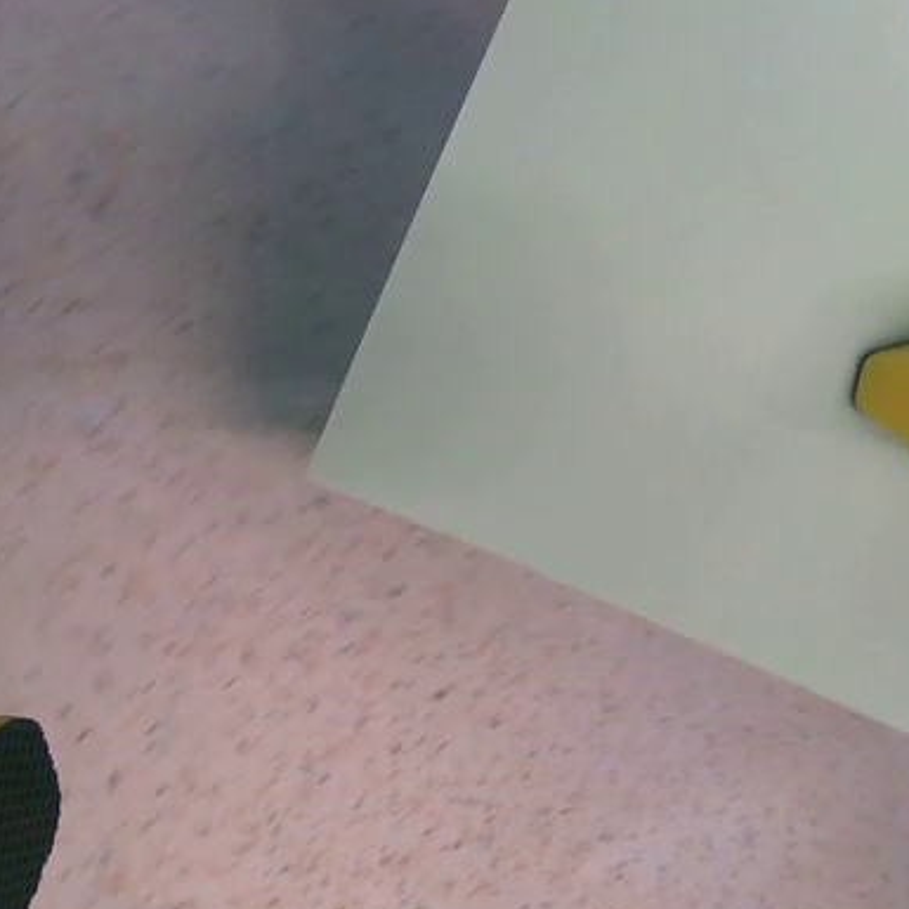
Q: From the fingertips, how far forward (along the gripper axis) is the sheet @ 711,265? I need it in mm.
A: 139
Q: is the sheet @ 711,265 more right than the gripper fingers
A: yep
